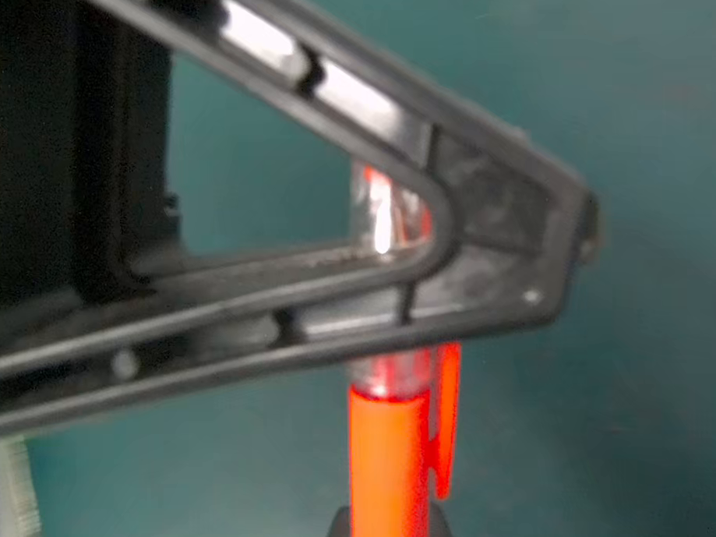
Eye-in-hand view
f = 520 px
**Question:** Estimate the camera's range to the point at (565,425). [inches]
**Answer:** 9.1 inches.

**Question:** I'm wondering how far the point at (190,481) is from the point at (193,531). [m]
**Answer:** 0.021 metres.

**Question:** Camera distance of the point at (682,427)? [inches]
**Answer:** 8.6 inches.

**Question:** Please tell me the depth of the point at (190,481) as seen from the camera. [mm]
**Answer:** 264 millimetres.

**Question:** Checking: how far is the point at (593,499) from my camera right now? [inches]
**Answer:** 8.4 inches.

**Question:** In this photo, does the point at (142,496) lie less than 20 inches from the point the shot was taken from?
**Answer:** Yes.

